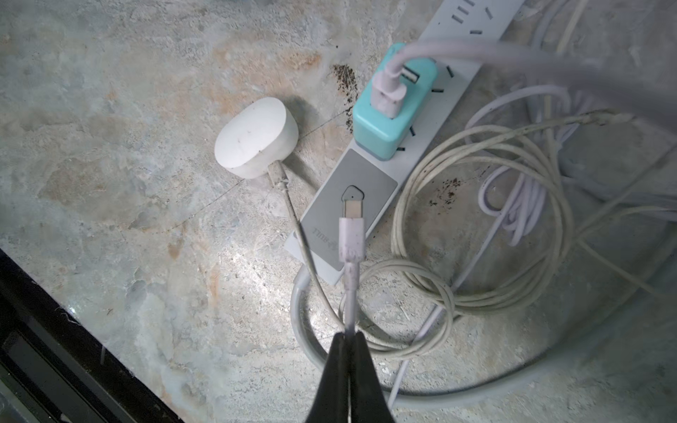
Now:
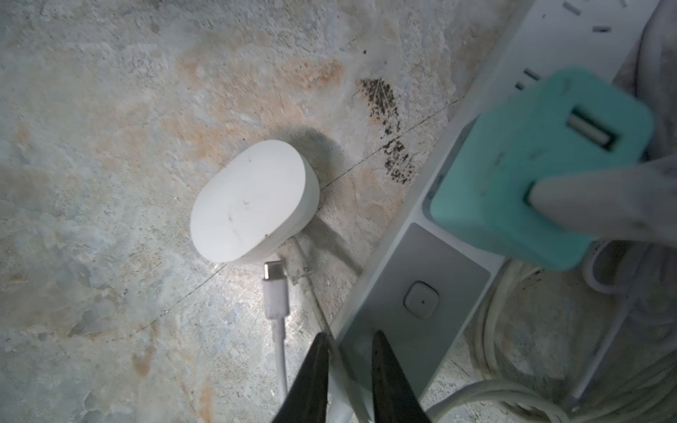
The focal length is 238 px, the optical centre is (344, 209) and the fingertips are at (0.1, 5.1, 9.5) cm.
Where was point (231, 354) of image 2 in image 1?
[234, 247]
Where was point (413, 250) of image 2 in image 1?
[349, 166]
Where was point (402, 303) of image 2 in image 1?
[340, 198]
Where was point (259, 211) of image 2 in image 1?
[256, 136]
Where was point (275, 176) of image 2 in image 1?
[268, 116]
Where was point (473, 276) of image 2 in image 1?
[386, 184]
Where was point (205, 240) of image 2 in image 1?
[223, 154]
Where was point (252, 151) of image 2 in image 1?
[256, 104]
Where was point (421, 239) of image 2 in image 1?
[354, 159]
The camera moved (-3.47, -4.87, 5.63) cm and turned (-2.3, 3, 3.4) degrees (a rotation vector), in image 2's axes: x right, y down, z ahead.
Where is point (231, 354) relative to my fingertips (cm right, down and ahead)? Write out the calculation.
In image 1: (234, 247)
Lens distortion: small
With the camera's turn undone = (234, 247) rotated by (2.3, -3, -3.4) degrees = (221, 245)
Disparity in y = 245 − 354 = -109 px
Pixels from centre = 245 − 209 = 36 px
Depth = (focal length × move down − pixels from centre × move ahead) / disparity = (238 × (-4.87) − 36 × 5.63) / (-109) = (-1159.06 − 202.68) / (-109) = -1361.74 / (-109) = 12.5 cm
Right of the camera ≈ -5.9 cm
Down from the camera ≈ 7.1 cm
Offset = (right, down, depth) − fingertips = (-5.9, 7.1, 12.5) − (0.1, 5.1, 9.5) = (-6.0, 2.0, 3.0) cm
Between the fingers? no
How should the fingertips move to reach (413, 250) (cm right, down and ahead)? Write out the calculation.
In image 1: (349, 166)
Lens distortion: small, but non-square pixels can throw off triangulation
Depth ≈ 10.0 cm
Right of the camera = (x − centre x) × depth / focal length = (413 − 344) × 10.0 / 238 = 2.9 cm
Down from the camera = (y − centre y) × depth / focal length = (250 − 209) × 10.0 / 238 = 1.7 cm
Offset = (right, down, depth) − fingertips = (2.9, 1.7, 10.0) − (0.1, 5.1, 9.5) = (2.8, -3.4, 0.5) cm
Between the fingers? no
